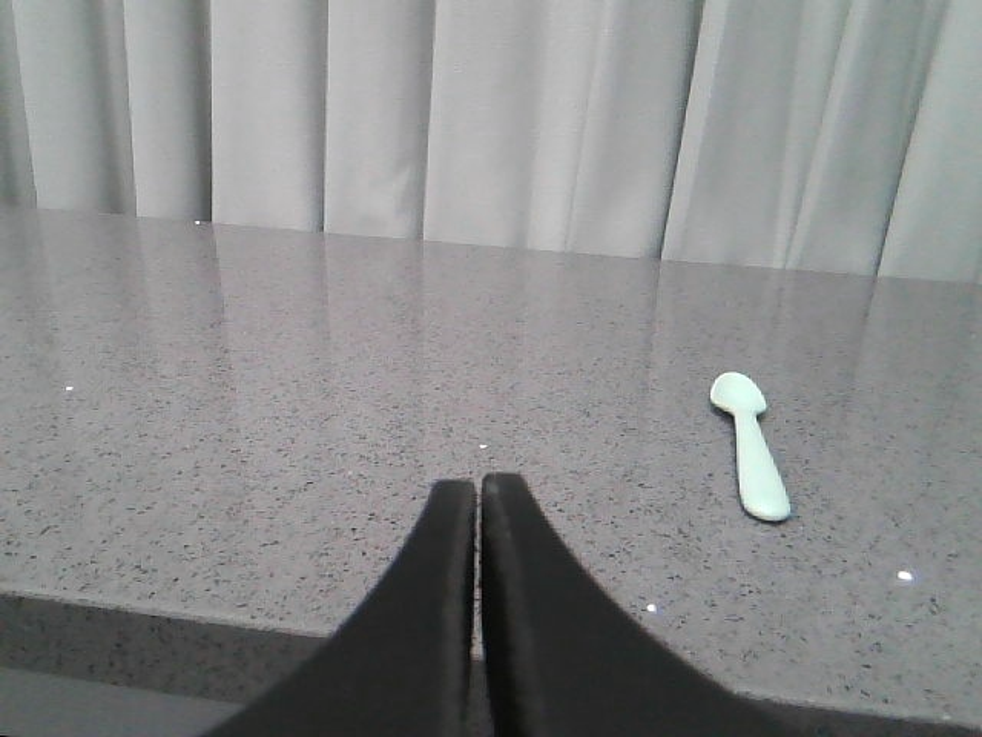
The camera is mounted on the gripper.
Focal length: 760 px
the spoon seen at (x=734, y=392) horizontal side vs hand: right
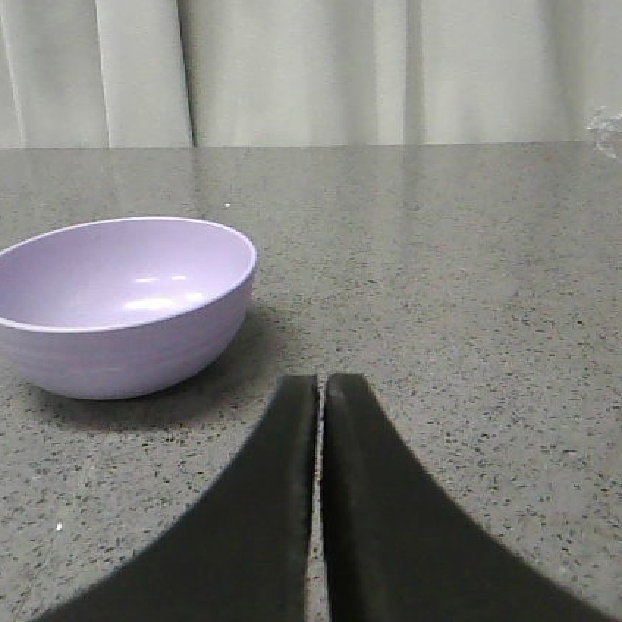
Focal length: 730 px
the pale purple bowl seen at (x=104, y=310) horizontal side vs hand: left
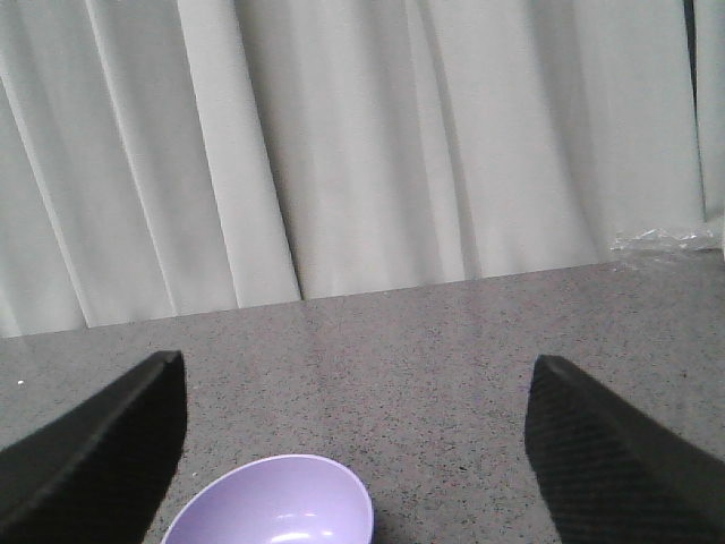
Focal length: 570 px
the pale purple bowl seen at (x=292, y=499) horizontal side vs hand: left
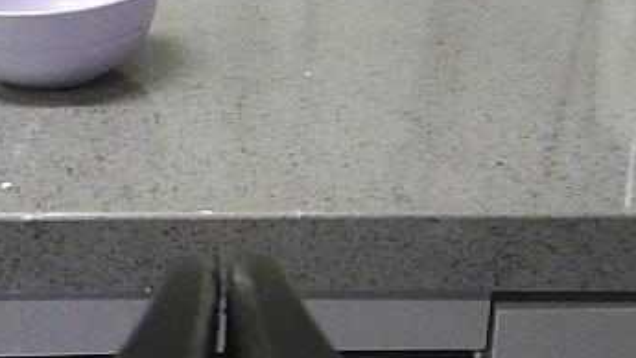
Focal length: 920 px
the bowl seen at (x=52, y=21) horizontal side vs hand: left
